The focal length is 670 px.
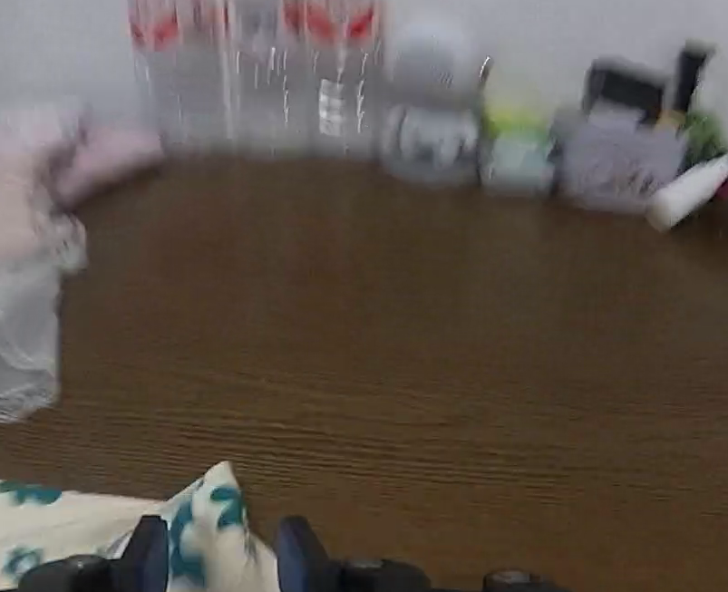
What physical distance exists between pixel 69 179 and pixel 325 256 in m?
0.209

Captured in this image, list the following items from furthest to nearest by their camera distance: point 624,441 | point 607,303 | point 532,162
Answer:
point 532,162 > point 607,303 > point 624,441

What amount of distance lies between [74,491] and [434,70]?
0.392 m

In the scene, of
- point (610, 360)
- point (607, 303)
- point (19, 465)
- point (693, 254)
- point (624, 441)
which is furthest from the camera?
point (693, 254)

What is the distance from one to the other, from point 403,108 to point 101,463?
37.7 centimetres

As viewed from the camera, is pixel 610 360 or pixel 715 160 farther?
pixel 715 160

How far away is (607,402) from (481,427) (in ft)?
0.231

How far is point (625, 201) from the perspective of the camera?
1.665 ft

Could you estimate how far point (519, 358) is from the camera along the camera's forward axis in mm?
333

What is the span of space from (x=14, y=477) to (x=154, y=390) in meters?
0.077

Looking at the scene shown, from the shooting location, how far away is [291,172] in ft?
1.744

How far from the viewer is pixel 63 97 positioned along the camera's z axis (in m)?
0.585

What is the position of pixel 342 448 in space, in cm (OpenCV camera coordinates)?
(-0.8, 6.2, 27.2)

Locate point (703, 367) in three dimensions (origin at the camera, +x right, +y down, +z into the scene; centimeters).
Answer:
(19.0, 3.4, 33.7)

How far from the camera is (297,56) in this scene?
1.686ft

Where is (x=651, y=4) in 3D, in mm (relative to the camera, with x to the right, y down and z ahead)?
(253, -247, 497)

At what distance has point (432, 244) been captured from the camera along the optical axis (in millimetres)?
435

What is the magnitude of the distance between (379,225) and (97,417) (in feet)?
0.790

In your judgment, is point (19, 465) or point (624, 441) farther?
point (624, 441)

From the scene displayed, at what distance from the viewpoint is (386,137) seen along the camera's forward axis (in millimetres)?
544

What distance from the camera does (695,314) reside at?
1.254 ft

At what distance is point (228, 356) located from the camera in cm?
31.9
